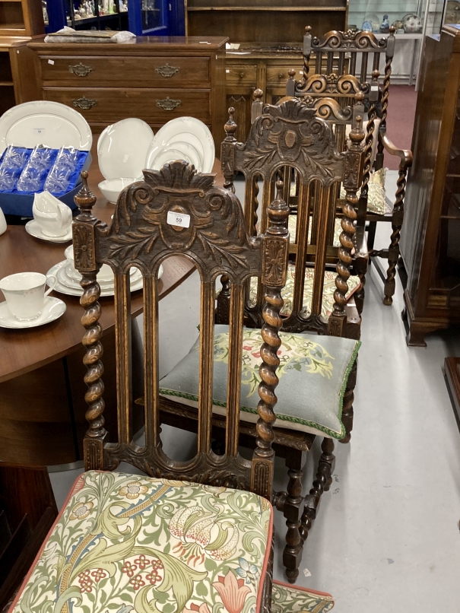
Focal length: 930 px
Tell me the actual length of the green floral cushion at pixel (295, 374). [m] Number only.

0.42

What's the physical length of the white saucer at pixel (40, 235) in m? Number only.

0.13

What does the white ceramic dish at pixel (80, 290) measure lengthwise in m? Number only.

0.27

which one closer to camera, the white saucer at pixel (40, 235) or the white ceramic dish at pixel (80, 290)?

white ceramic dish

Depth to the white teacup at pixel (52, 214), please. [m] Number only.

2.46

